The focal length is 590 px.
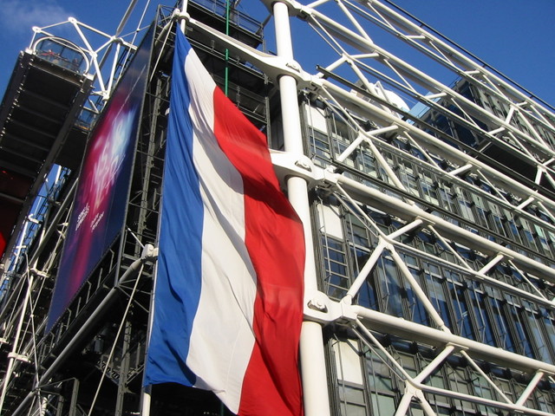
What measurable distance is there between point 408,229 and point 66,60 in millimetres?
19402

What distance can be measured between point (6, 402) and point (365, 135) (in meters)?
19.4

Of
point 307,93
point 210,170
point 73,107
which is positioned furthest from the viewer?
point 73,107

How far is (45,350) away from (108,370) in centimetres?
712

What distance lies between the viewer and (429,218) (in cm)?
1889

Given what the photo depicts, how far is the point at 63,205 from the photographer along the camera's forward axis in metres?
28.9

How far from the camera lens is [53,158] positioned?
101ft

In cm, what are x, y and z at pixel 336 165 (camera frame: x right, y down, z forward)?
(182, -133, 1819)

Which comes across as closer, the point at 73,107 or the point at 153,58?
the point at 153,58

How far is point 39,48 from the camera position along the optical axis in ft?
89.7

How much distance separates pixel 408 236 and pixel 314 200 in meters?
3.87

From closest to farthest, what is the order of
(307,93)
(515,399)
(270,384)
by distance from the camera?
1. (270,384)
2. (515,399)
3. (307,93)

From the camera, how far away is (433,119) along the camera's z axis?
3253 centimetres

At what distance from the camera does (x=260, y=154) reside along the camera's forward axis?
1571cm

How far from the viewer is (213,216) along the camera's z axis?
1368 centimetres

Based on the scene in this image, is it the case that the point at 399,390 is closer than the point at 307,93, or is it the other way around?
the point at 399,390

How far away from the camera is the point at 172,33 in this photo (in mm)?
21078

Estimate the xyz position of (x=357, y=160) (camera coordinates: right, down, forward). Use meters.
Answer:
(2.80, -1.65, 20.41)

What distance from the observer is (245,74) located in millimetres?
21344

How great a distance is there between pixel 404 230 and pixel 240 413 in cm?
902

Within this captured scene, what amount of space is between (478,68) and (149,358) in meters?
28.3

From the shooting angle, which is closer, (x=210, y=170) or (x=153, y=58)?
(x=210, y=170)

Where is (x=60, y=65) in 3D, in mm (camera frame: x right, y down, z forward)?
(-10437, -6854, 28125)
